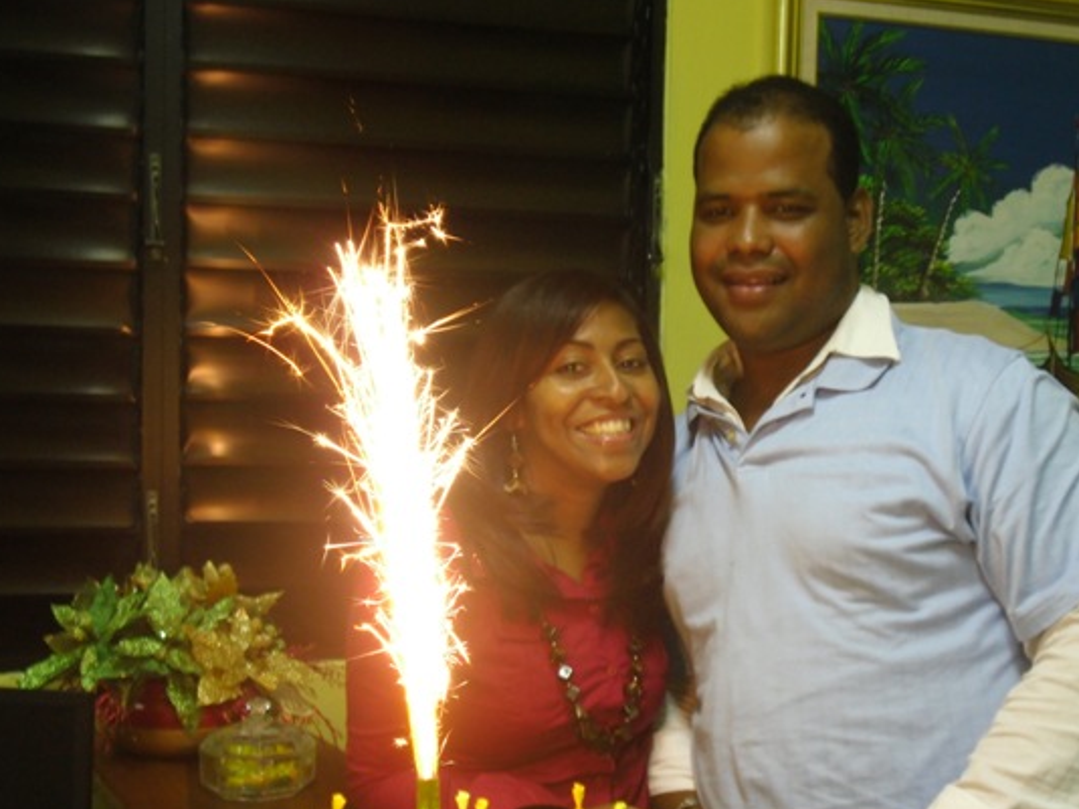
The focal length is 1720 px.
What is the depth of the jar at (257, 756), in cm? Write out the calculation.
Edge pixels: (198, 750), (316, 749)
True span: about 13.4 cm
Apparent span = sqrt((316 - 198)^2 + (750 - 749)^2) = 118 px
Depth = focal length * true span / apparent span = 1720 * 13.4 / 118 = 195.3 cm
